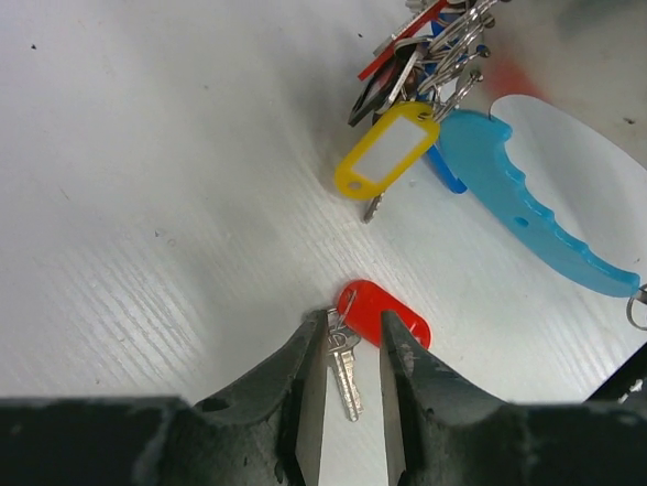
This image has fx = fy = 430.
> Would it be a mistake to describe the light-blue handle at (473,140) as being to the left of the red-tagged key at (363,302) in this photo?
yes
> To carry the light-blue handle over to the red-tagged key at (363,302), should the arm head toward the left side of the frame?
yes
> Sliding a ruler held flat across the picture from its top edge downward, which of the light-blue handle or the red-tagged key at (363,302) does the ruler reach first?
the light-blue handle
